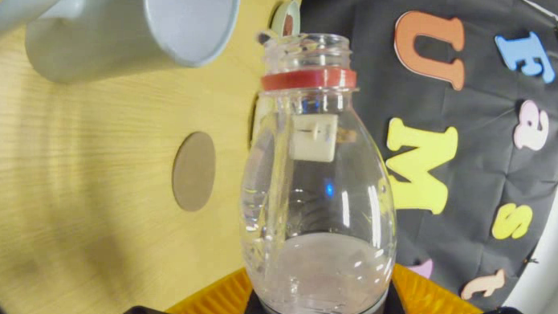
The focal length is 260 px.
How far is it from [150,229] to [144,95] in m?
0.181

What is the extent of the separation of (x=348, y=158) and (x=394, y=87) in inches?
32.05

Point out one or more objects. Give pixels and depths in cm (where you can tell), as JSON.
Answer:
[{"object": "wooden table", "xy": [67, 201]}, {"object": "clear plastic bottle", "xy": [316, 201]}, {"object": "white mug", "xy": [140, 8], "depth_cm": 7.4}, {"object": "black cloth wall", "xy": [484, 185], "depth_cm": 79.5}, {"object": "round brown coaster", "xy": [194, 172], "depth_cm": 39.1}]

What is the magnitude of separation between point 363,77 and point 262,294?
0.811 m

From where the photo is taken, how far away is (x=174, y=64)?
0.365ft

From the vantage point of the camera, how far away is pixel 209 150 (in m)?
0.427

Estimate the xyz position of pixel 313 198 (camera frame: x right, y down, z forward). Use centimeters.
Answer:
(1.1, 1.5, 8.3)

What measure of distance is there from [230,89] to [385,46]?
0.595 metres

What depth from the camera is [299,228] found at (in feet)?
0.277

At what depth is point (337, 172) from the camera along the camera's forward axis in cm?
8.3

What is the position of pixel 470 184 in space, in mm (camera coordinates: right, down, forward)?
(711, 117, 797)

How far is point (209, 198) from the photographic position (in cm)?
44.7

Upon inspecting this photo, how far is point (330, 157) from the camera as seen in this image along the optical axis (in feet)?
0.273

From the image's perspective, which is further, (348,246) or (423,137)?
(423,137)

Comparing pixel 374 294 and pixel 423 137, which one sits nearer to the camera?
pixel 374 294

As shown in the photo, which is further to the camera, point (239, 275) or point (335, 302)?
point (239, 275)

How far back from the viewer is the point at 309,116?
0.085 metres

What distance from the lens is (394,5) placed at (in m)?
0.729
